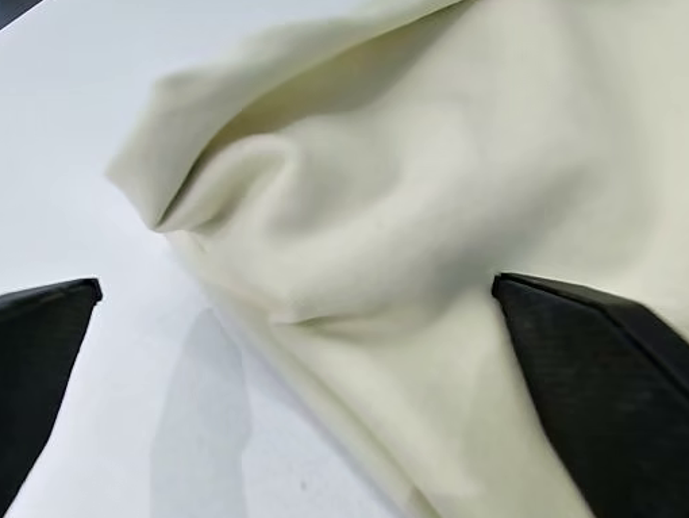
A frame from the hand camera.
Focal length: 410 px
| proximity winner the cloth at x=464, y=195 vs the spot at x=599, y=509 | spot at x=599, y=509 |
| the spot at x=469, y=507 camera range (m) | 0.073 |
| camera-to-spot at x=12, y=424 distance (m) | 0.065 |
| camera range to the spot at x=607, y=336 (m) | 0.064 |
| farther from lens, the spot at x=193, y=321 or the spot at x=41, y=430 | spot at x=193, y=321 |
